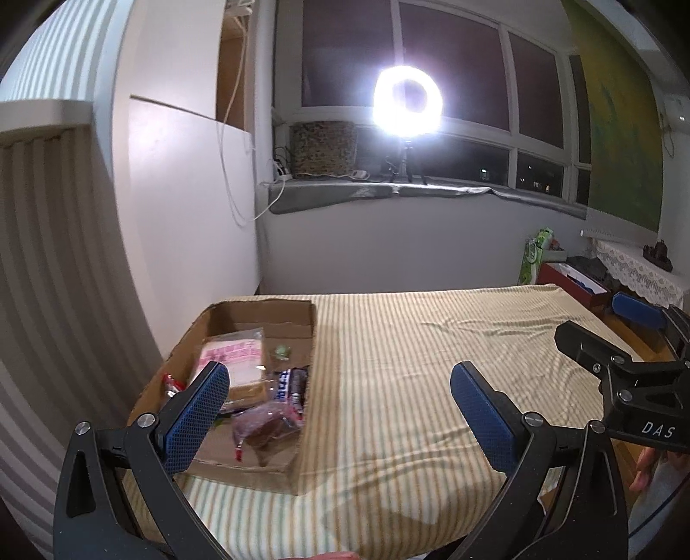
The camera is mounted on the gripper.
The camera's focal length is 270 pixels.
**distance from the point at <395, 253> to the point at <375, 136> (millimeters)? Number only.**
895

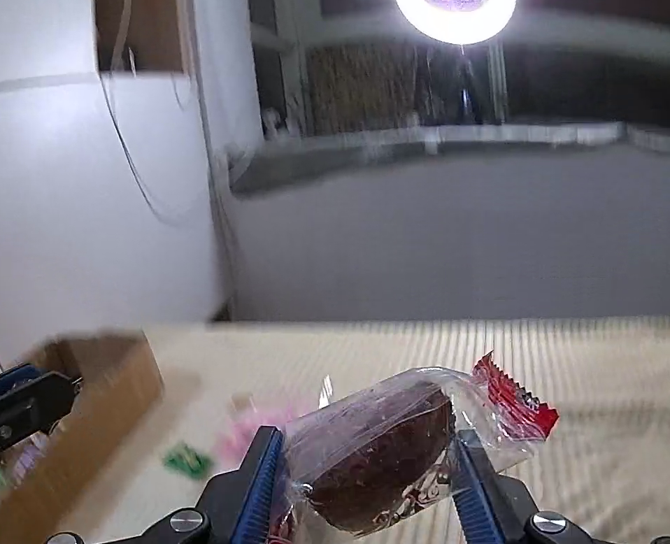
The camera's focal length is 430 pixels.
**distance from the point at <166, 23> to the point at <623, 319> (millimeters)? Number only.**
1201

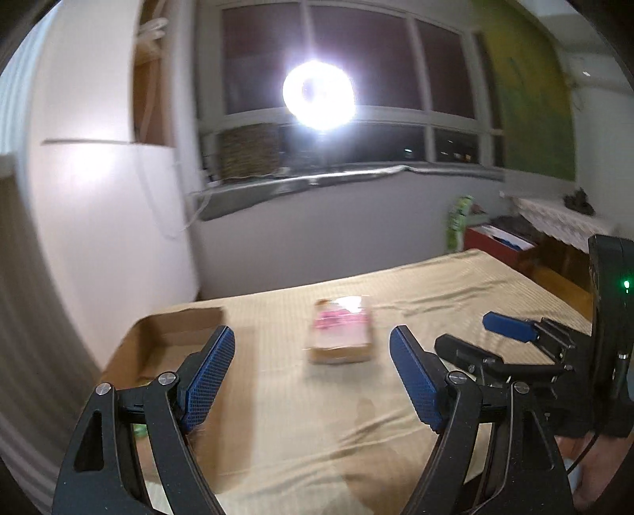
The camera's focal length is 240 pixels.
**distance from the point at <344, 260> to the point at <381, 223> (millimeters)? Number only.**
208

